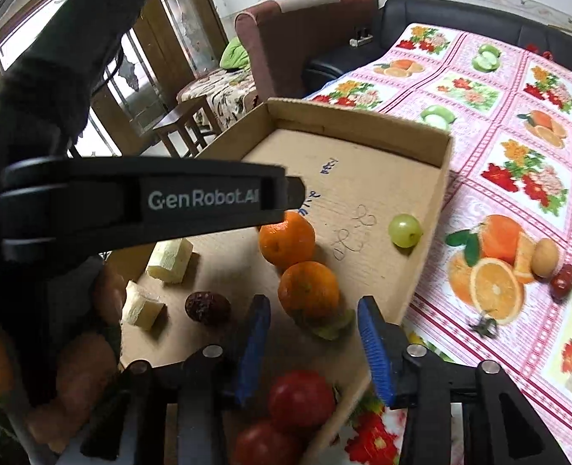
distance from the dark date at (x=204, y=306) to the green grape at (x=405, y=231) is roughly 136 mm
The green grape at (x=405, y=231) is at a depth of 152 mm.
From the lens, the point at (x=335, y=182) is about 212 mm away.
The shallow cardboard box at (x=364, y=122) is farther from the camera than the point at (x=408, y=273) by 81 mm.
The depth at the dark date at (x=204, y=306) is 154 mm.
Depth-wise, of the point at (x=465, y=234) and the point at (x=484, y=72), the nearer is the point at (x=465, y=234).
Measured from the camera, the point at (x=445, y=218) is 169 mm away.
In camera coordinates, the point at (x=408, y=379) has a depth of 66 mm.
